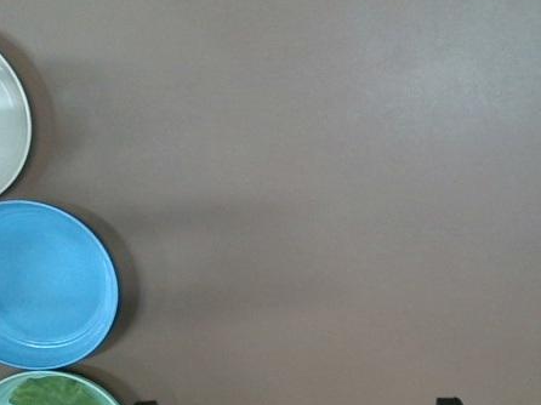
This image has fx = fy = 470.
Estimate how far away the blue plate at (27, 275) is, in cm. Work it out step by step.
Real size ≈ 19.7 cm
Edges: (29, 201), (29, 369)
Size in the image = 369 − 201 = 168 px
Depth = focal length × real size ÷ size in the image = 470 × 19.7 ÷ 168 = 55.1 cm
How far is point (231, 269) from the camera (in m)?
0.55
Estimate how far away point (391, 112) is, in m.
0.52
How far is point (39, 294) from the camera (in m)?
0.54
